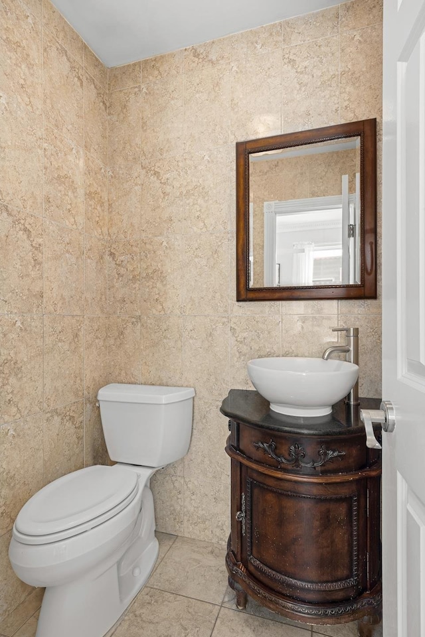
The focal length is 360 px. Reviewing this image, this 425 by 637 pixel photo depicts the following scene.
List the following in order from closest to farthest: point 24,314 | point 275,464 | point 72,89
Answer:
point 275,464 < point 24,314 < point 72,89

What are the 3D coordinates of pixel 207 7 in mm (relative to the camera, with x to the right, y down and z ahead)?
(-22, -1367, 1579)

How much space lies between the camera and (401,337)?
0.63 meters

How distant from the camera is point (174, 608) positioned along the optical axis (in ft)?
4.61

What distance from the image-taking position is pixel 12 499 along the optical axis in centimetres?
136

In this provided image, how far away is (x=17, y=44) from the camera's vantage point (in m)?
1.40

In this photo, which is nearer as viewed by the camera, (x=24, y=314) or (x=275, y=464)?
(x=275, y=464)

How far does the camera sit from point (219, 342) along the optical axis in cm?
176

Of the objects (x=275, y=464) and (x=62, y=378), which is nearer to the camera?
(x=275, y=464)

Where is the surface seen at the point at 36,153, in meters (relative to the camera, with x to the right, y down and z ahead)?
(-0.73, -0.69, 1.50)

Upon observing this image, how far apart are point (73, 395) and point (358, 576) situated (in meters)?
1.34

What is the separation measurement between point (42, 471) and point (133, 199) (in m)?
1.39

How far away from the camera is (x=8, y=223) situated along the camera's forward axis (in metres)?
1.37

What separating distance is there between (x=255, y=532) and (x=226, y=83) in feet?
6.44

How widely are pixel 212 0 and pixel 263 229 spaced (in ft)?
3.24

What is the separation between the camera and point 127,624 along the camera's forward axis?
4.38 feet

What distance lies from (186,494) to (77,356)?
2.92ft

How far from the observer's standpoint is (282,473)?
3.89 ft

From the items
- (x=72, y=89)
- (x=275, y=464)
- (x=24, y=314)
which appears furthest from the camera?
(x=72, y=89)

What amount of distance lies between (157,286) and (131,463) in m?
0.87

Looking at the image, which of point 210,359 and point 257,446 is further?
point 210,359

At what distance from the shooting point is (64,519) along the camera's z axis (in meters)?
1.16

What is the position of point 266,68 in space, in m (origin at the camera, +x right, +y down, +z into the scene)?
(0.25, -1.17, 1.68)
